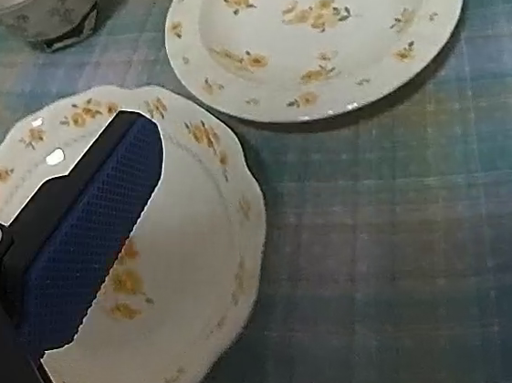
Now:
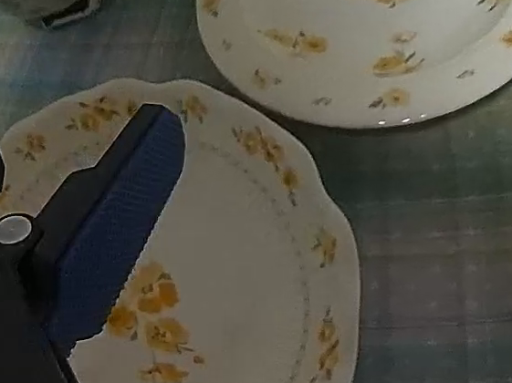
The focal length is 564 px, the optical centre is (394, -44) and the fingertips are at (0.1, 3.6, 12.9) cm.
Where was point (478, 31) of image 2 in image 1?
[385, 50]
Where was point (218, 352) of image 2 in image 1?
[164, 295]
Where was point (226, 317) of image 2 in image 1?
[173, 268]
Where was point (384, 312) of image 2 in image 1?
[294, 268]
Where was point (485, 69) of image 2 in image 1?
[379, 78]
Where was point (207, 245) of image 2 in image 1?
[163, 214]
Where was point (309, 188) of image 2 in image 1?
[237, 167]
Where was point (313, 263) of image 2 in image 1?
[237, 221]
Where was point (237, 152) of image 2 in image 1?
[188, 141]
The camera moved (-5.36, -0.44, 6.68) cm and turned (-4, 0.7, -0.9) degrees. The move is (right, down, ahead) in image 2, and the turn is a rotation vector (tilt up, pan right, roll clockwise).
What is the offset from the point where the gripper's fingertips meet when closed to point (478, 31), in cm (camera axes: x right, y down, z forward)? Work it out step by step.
Match in image 1: (385, 50)
Lens distortion: small
With the camera's turn undone = (385, 50) rotated by (4, -0.7, 0.9) degrees = (377, 10)
Disparity in x = 377 - 478 = -101 px
Pixels from centre = 377 - 394 = -17 px
Depth = (focal length × move right - pixels from centre × move ahead) / disparity = (564 × (-5.36) - (-17) × 6.68) / (-101) = (-3023.04 - (-113.56)) / (-101) = -2909.48 / (-101) = 28.8 cm
Right of the camera = (x - centre x) × depth / focal length = (478 - 394) × 28.8 / 564 = 4.3 cm
Down from the camera = (y - centre y) × depth / focal length = (31 - (-44)) × 28.8 / 564 = 3.8 cm
Offset = (right, down, depth) - fingertips = (4.3, 3.8, 28.8) - (0.1, 3.6, 12.9) = (4.2, 0.2, 15.9) cm
If I closed now, would that point be between the fingertips? no
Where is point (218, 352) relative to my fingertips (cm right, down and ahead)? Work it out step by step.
Match in image 1: (164, 295)
Lens distortion: too large to triangulate
Depth by eye ≈ 17.9 cm
Right of the camera ≈ -7.1 cm
Down from the camera ≈ 16.1 cm
Offset = (right, down, depth) - fingertips = (-7.1, 16.1, 17.9) - (0.1, 3.6, 12.9) = (-7.2, 12.5, 5.0) cm
If I closed now, would that point be between the fingertips? no
